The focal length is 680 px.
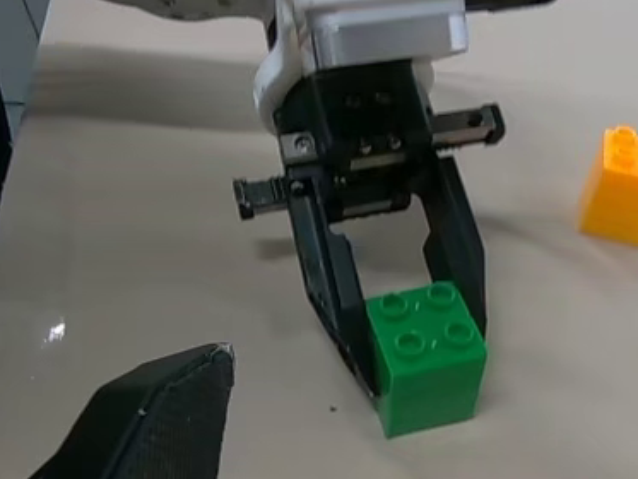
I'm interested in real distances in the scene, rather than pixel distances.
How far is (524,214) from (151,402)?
0.253m

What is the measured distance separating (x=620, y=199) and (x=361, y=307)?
0.444 feet

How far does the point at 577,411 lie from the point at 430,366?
0.234 feet

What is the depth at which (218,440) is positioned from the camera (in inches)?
3.76

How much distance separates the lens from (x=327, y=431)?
0.218 meters

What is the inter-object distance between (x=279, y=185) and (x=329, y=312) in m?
0.055

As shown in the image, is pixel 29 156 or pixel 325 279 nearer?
pixel 325 279

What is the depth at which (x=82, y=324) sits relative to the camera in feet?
0.800

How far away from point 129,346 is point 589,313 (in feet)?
0.567

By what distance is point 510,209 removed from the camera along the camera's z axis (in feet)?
0.994

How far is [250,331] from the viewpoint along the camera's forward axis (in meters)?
0.244

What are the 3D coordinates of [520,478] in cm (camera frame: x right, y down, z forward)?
(6.5, 7.7, 20.9)

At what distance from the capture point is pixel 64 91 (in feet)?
1.132

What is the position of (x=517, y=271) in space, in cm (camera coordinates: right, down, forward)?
(8.2, 1.3, 27.5)

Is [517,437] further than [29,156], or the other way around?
[29,156]

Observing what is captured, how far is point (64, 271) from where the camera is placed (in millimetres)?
261

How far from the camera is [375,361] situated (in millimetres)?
211

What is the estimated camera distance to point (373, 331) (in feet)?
0.674

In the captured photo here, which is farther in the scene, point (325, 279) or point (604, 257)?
point (604, 257)

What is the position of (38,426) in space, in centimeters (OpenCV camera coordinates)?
(-8.5, 5.7, 21.6)
